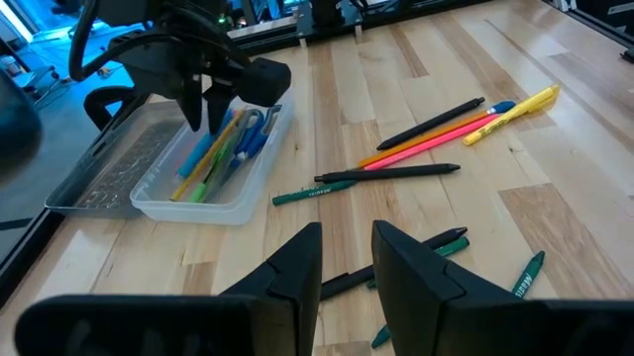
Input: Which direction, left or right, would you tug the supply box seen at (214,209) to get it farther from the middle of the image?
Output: Left.
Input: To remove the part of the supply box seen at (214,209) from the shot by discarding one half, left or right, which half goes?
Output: Left.
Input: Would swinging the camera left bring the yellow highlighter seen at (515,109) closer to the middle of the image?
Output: No.
